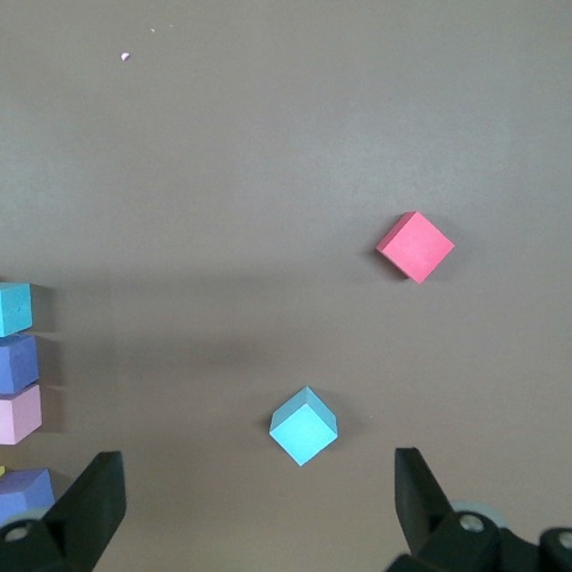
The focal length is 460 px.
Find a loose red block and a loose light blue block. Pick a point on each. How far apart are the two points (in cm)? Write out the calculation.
Loose red block: at (417, 244), depth ~ 52.0 cm
Loose light blue block: at (304, 426), depth ~ 56.0 cm
Difference in the image plane ~ 25.0 cm
Depth difference = 56.0 - 52.0 = 4.0 cm
Straight-line distance = sqrt(difference in the image plane**2 + depth difference**2) = sqrt(25.0**2 + 4.0**2) = 25.3 cm
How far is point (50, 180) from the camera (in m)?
0.585
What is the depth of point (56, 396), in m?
0.629
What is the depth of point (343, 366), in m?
0.607
